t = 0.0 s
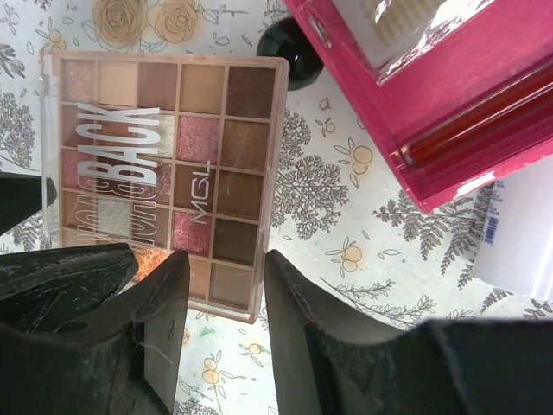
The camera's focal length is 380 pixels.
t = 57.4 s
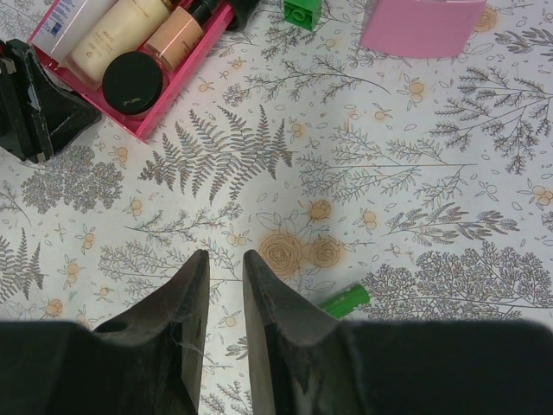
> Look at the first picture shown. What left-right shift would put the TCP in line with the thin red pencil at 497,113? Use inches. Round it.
4 to the right
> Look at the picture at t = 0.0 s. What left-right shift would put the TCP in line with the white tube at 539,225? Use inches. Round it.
6 to the right
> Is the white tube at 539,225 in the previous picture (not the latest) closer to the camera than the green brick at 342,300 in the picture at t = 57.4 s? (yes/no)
Yes
